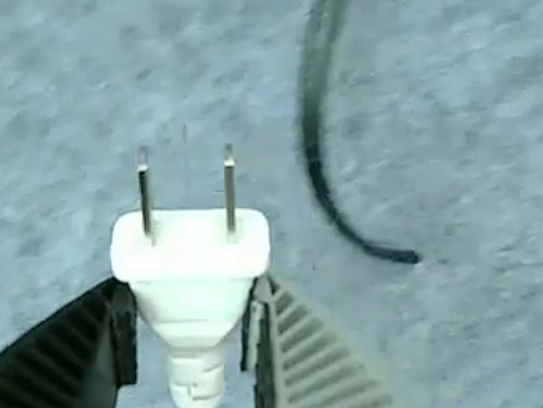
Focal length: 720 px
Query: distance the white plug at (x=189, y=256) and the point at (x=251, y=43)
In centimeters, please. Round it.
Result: About 6 centimeters, straight-line.
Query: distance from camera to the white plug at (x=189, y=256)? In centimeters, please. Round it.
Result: Around 12 centimeters.
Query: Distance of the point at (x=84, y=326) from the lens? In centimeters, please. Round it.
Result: Depth: 11 centimeters.
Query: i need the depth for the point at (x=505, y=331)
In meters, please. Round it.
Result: 0.23 meters or so.
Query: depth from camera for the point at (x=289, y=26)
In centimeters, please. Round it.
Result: That's 17 centimeters.
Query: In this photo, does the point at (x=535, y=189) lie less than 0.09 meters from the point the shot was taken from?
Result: no
